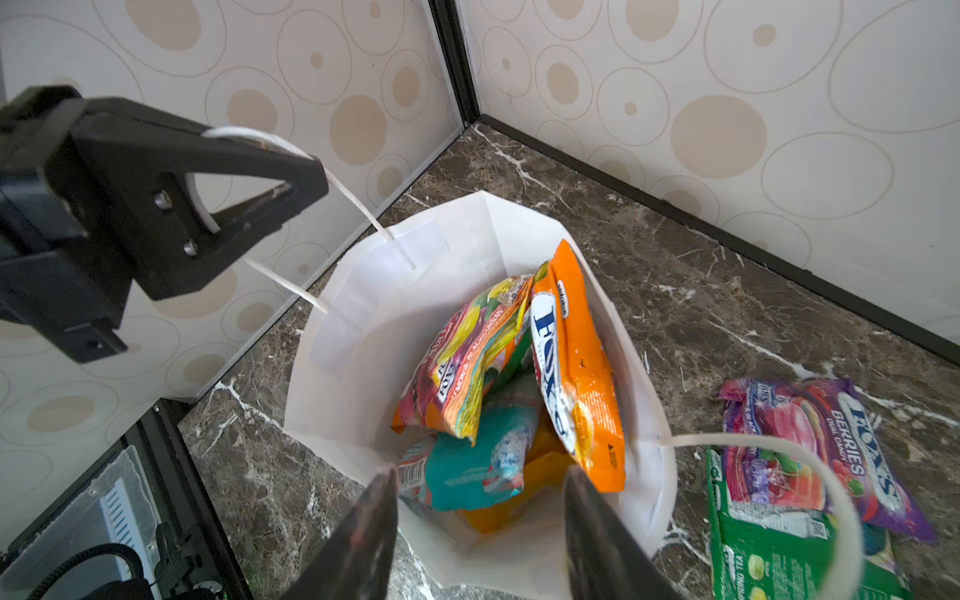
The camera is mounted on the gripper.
direction to move the orange packet seen at (576, 374) to reach the green packet seen at (779, 561), left or right: right
In the image, the orange packet seen at (576, 374) is, relative to the purple packet seen at (831, 446), on the left.
Carrying the teal packet seen at (468, 468) to the green packet seen at (779, 561) means a horizontal move to the right in the frame.
